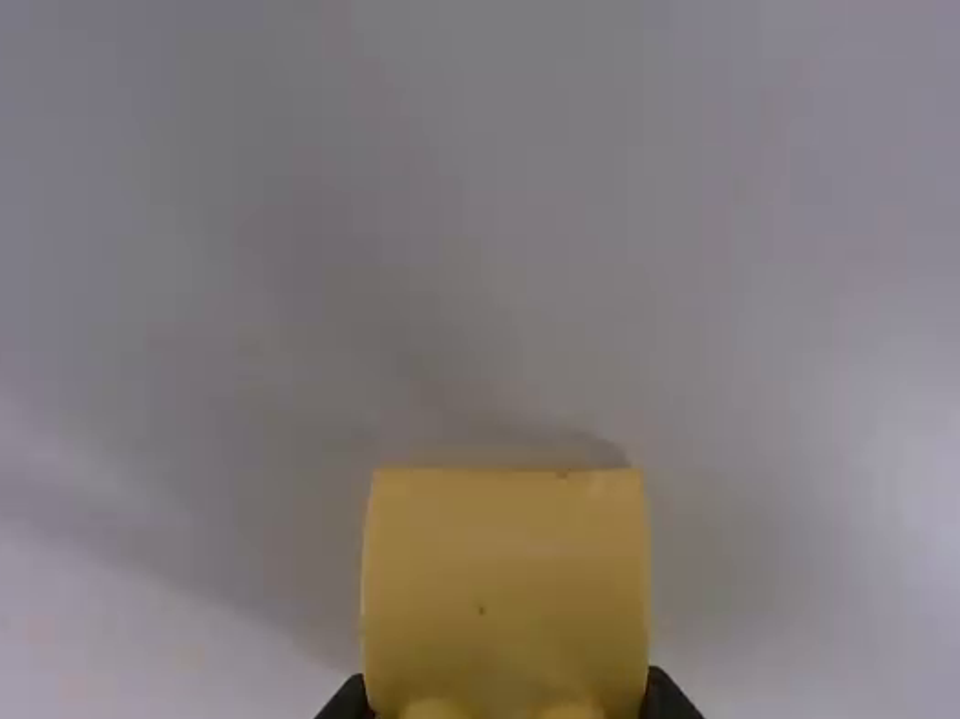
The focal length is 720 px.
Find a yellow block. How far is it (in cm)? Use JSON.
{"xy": [503, 621], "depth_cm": 7.6}
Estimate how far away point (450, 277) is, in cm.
7.2
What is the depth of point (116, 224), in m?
0.069
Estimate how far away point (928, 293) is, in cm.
7.3
